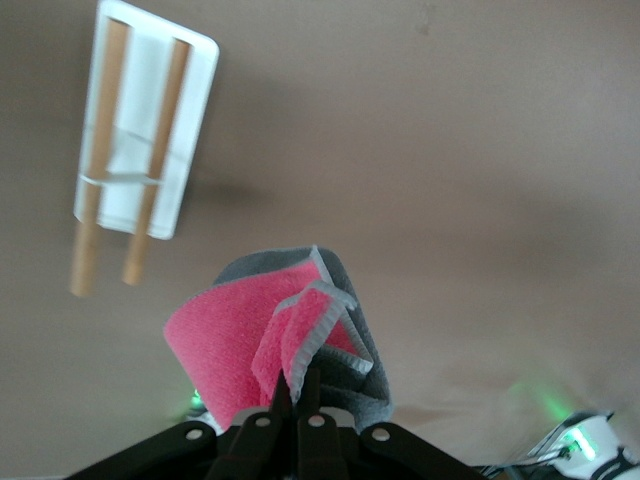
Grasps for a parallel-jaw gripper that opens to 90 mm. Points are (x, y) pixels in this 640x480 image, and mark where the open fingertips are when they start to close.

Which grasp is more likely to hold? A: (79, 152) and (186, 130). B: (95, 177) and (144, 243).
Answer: A

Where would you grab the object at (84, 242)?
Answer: [[76, 163], [167, 186]]

